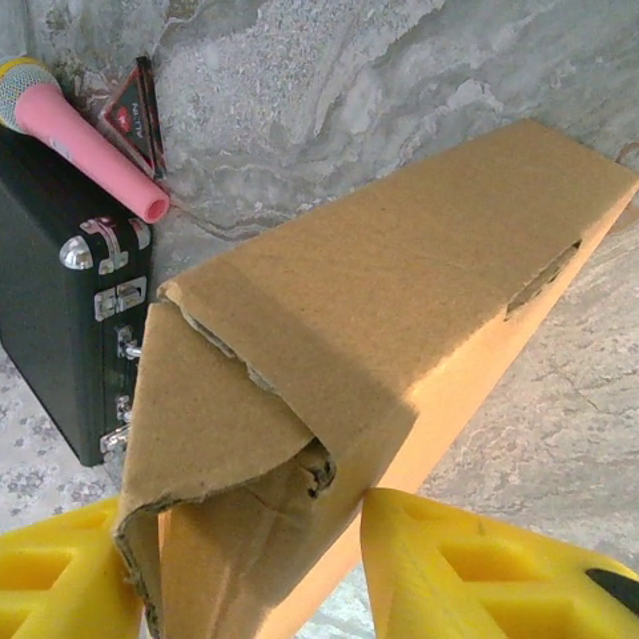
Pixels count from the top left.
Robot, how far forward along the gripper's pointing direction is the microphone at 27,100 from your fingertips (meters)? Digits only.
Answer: 0.314
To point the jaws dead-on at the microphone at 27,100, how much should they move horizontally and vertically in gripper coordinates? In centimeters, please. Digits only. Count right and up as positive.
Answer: (-15.3, 5.7)
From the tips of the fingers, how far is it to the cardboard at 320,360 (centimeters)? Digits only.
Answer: 3.4
